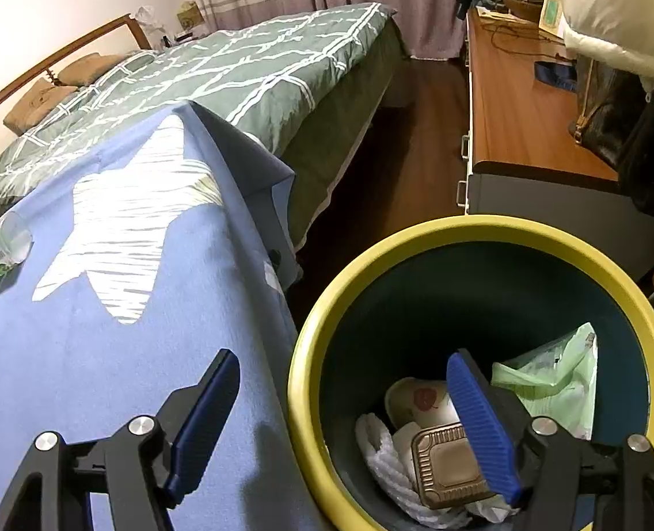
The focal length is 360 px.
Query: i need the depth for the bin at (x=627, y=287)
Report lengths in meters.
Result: 0.172
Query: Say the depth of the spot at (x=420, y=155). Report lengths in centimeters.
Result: 159.9
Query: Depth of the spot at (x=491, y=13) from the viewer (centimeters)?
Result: 123.5
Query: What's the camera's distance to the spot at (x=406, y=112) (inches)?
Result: 75.3
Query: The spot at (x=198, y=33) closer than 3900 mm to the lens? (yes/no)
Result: Yes.
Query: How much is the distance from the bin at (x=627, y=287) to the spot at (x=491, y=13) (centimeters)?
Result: 171.9
